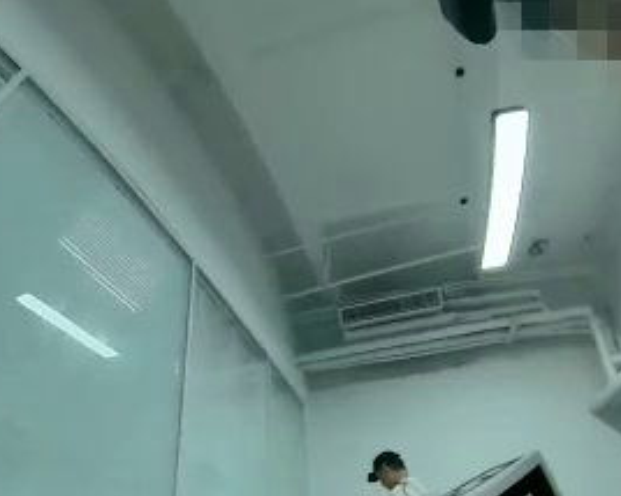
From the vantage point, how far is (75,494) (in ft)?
1.82

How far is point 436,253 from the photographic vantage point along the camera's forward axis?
3.25 meters

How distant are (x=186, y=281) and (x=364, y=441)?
7.040 ft

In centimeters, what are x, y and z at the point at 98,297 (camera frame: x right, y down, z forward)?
(-62.3, 12.2, 92.2)

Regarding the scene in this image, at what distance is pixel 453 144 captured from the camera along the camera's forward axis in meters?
2.63

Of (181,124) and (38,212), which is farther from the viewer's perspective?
(181,124)

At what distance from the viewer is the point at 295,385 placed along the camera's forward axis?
275.8cm

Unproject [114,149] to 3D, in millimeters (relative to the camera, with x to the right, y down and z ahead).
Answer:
(-720, -434, 1277)

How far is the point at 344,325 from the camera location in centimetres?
310.4

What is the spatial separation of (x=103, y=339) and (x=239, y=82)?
5.903 feet

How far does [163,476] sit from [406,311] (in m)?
2.52

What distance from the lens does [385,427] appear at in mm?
2816

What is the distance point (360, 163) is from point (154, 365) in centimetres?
202.3

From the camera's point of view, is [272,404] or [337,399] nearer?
[272,404]

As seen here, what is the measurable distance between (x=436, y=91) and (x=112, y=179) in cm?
202.2

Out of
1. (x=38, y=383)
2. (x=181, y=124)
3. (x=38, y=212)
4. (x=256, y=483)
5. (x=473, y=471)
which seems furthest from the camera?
(x=473, y=471)

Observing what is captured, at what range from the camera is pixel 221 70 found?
2079 mm

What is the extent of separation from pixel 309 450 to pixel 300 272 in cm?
153.6

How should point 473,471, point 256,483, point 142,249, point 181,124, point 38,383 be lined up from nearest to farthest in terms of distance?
point 38,383 < point 142,249 < point 256,483 < point 181,124 < point 473,471

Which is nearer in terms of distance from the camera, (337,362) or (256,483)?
(256,483)

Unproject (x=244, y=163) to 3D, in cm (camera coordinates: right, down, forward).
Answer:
(-42.3, -58.9, 250.0)

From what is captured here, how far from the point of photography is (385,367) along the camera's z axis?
125.98 inches

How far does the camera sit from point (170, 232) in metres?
1.51
